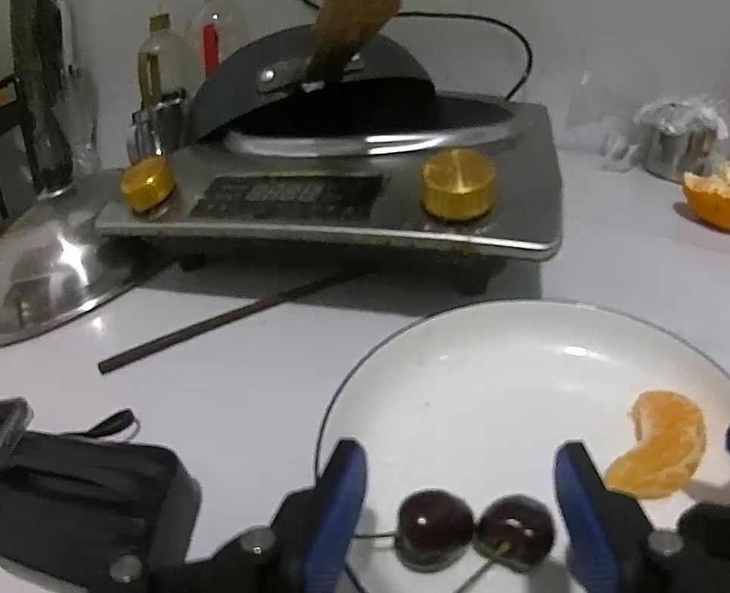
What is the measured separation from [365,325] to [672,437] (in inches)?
7.18

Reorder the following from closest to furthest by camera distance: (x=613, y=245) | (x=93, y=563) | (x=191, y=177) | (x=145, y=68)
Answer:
(x=93, y=563), (x=191, y=177), (x=613, y=245), (x=145, y=68)

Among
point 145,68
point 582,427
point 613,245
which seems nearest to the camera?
point 582,427

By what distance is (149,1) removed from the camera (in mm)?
630

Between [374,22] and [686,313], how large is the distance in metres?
0.266

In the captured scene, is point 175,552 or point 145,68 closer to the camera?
point 175,552

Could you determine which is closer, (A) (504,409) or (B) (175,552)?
(B) (175,552)

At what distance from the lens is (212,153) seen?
1.177 ft

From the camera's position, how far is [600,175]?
522mm

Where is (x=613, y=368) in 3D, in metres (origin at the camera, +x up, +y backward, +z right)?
(-0.034, -0.201, 0.120)

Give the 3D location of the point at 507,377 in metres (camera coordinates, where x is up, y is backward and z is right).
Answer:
(-0.039, -0.212, 0.068)

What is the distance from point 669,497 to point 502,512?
7.8 centimetres

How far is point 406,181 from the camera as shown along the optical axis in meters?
0.273

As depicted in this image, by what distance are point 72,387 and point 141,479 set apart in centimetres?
14.1

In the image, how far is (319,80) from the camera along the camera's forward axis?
0.362m

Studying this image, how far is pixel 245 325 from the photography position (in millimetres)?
290

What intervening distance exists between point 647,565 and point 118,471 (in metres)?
0.181

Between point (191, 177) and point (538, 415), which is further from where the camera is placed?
point (191, 177)

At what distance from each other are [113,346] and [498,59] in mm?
593

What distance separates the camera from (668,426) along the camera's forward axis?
0.152m

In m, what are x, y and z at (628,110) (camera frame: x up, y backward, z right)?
(0.289, -0.570, 0.374)

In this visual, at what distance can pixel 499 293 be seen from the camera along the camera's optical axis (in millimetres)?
297

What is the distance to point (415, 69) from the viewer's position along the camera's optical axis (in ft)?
1.517
